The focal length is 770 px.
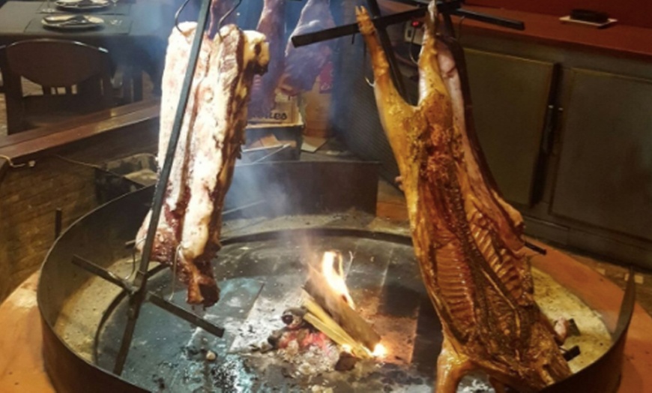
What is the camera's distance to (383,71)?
7.92ft

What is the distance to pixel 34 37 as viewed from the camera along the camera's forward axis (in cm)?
543

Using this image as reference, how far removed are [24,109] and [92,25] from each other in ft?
2.84

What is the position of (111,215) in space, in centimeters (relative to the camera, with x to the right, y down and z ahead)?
(-92, 8, 329)

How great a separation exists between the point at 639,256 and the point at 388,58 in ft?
8.92

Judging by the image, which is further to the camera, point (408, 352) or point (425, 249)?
point (408, 352)

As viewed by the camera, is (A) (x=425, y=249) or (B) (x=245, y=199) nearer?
(A) (x=425, y=249)

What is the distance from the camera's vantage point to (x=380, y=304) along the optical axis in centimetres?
325

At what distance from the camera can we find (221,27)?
2.61 meters

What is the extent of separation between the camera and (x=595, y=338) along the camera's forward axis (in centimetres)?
306

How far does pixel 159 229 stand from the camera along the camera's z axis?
2.52 m

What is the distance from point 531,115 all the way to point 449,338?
8.01 ft

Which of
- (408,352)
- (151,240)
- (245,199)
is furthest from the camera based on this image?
(245,199)

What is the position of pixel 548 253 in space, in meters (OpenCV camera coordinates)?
(1.04, 0.26, 3.57)

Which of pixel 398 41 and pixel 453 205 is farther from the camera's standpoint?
pixel 398 41

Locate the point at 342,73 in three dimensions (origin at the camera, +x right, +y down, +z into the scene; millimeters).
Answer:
(128, -972, 6070)

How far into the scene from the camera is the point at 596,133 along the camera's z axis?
14.2 ft

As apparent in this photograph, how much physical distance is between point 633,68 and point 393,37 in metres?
1.60

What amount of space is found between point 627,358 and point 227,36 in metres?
1.85

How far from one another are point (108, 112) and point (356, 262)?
1809mm

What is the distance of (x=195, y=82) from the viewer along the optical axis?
2.56m

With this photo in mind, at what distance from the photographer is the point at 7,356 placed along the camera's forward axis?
104 inches

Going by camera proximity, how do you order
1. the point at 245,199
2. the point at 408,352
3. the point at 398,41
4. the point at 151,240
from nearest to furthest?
the point at 151,240 < the point at 408,352 < the point at 245,199 < the point at 398,41
